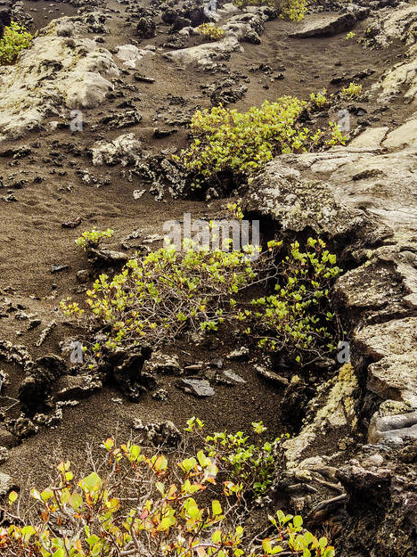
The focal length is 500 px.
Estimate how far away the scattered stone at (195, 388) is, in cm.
498.8
